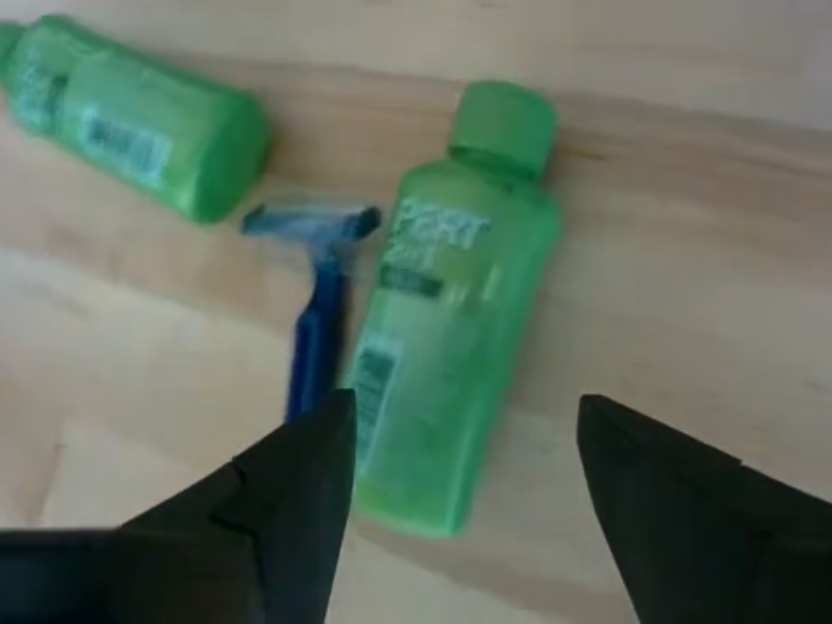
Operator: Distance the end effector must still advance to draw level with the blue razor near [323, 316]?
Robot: Roughly 4.5 centimeters.
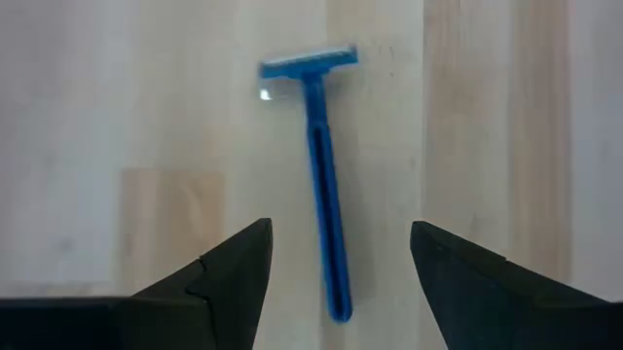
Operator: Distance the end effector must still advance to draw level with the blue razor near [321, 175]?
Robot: Roughly 3.4 centimeters.
